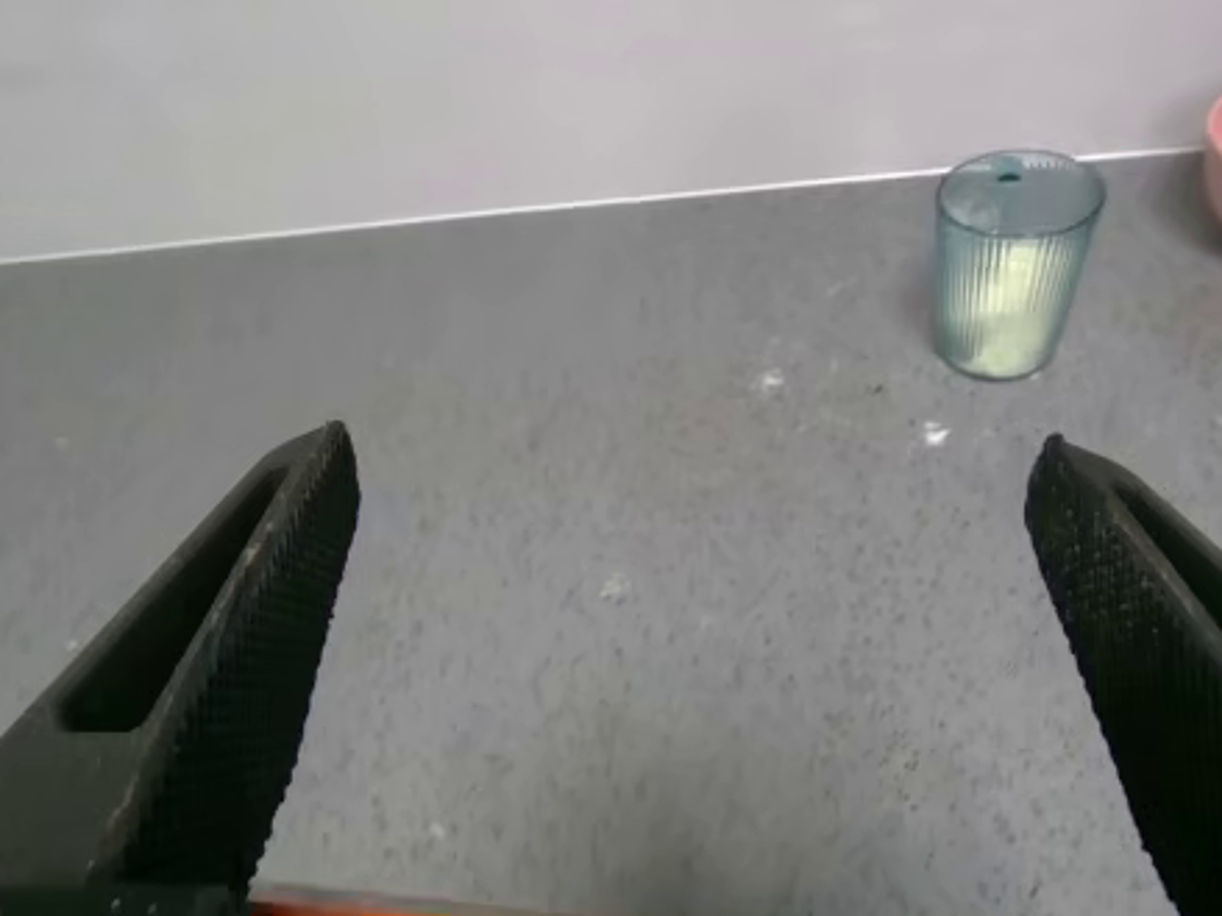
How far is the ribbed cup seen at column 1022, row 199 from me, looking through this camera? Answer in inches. 20.3
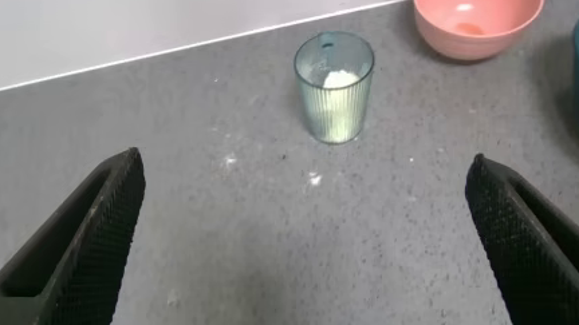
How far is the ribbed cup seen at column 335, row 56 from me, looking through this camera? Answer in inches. 19.2
